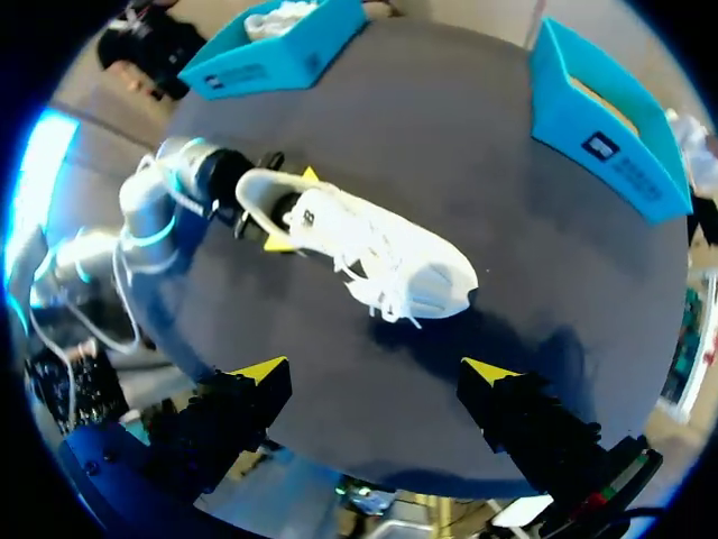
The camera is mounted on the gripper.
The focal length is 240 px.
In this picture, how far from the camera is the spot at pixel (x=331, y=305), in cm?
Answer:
approximately 31.6 cm
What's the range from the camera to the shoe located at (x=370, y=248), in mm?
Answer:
approximately 221 mm
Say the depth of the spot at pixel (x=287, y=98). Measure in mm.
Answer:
approximately 344 mm
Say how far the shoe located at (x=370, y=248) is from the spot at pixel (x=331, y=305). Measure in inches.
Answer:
approximately 5.1 in
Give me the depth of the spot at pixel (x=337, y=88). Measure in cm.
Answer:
approximately 32.8 cm
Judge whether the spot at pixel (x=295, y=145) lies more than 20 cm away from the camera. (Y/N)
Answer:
Y
